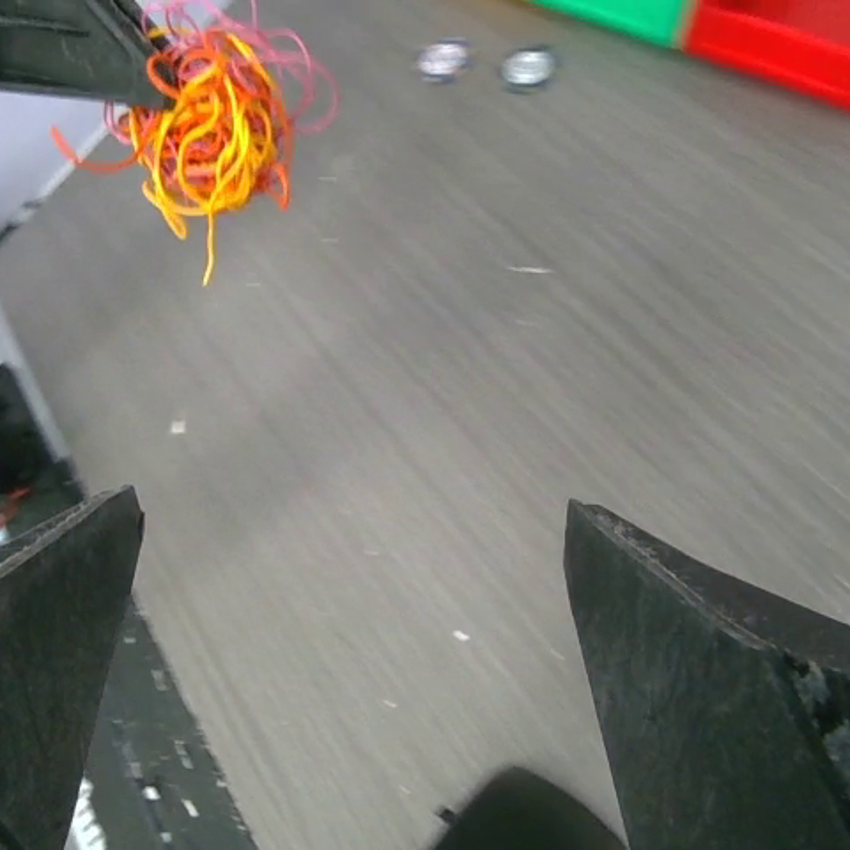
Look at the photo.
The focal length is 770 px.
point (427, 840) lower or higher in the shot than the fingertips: lower
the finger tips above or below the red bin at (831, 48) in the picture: below
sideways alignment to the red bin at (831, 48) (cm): right by 25.9
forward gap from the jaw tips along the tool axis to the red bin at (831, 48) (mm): 345
